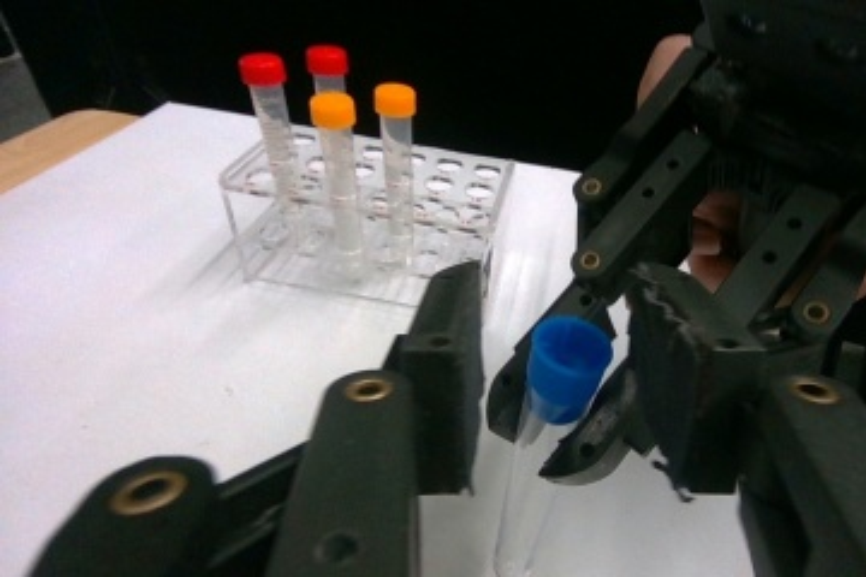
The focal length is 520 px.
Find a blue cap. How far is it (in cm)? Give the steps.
Pixel: (571, 349)
Opposite edges: (540, 416), (582, 321)
Apparent size = √((582 - 540)² + (416 - 321)²) = 104 px
True size ≈ 2.2 cm
Distance from the camera = focal length · true size / apparent size = 520 · 2.2 / 104 = 11.0 cm
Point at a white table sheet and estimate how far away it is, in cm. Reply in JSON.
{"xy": [167, 359], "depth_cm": 27.4}
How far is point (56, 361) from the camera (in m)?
0.265
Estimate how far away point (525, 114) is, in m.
0.878
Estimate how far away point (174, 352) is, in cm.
27.8
